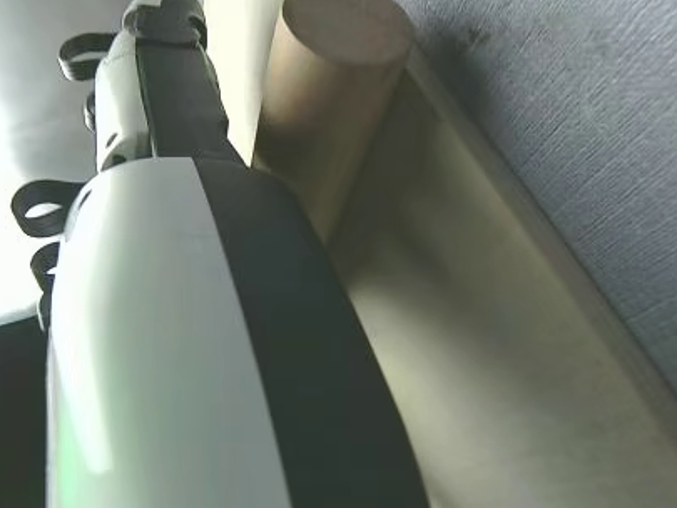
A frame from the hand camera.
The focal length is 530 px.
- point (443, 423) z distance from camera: 145 millimeters
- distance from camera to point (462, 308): 123 millimeters
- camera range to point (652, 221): 85 millimeters
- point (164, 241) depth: 66 millimeters
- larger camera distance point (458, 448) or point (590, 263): Point (458, 448)
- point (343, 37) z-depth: 95 millimeters
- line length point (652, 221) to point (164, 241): 73 millimeters
